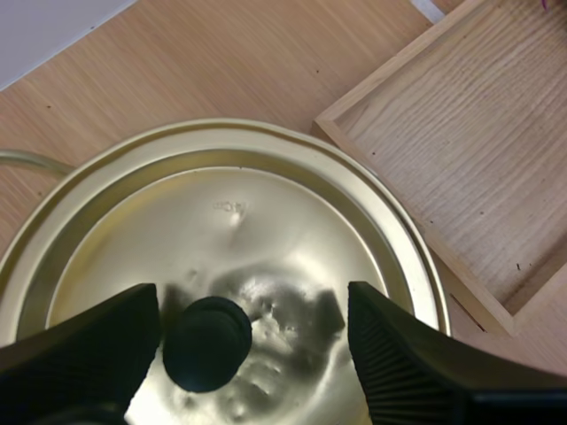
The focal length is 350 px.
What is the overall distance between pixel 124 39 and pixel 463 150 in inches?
9.14

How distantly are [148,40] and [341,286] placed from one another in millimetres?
205

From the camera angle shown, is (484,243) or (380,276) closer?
(380,276)

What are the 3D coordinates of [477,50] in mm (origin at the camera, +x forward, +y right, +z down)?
(229, 127, -106)

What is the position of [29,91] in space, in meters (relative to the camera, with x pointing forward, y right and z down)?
(0.217, -0.164, -0.074)

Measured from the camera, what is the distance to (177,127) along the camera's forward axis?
0.140m

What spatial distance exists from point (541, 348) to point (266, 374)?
17.9cm

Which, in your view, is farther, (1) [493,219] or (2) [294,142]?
(1) [493,219]

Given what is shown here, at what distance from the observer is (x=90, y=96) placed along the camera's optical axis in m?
0.219

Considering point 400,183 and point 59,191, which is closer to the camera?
point 59,191

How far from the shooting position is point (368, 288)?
10.8 centimetres

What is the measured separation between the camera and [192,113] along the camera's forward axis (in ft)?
0.724

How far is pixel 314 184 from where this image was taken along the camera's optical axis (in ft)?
0.467

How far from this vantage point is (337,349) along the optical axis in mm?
129

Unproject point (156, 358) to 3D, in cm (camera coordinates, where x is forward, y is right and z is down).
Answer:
(11.8, -4.5, 5.2)

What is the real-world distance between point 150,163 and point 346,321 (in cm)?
9.9

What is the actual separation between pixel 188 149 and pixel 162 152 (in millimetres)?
10

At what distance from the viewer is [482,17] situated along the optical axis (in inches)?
9.22

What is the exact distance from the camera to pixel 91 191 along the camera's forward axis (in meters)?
0.134

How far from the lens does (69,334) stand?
0.250ft

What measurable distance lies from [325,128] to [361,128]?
0.030m
